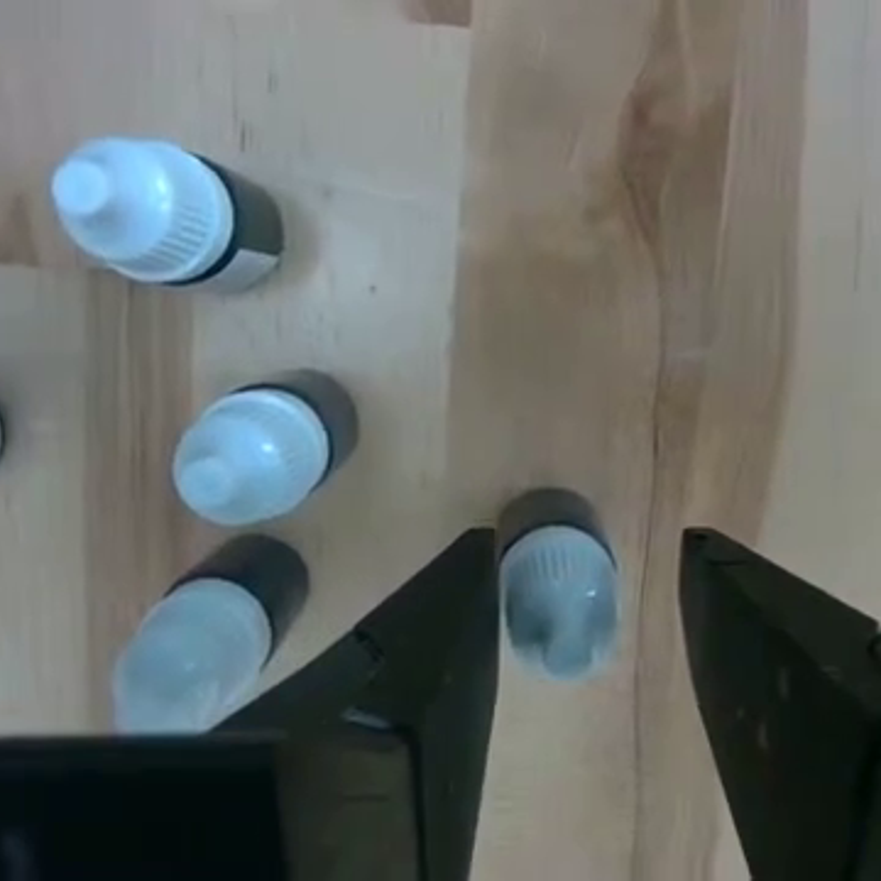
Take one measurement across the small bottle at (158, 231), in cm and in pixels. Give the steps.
True span ≈ 1.8 cm
Endpoints: (135, 279), (196, 157)
Span in the image = √((196 − 135)² + (279 − 157)²) = 136 px
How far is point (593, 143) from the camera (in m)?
0.13
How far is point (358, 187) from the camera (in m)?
0.13
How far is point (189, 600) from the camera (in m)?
0.11
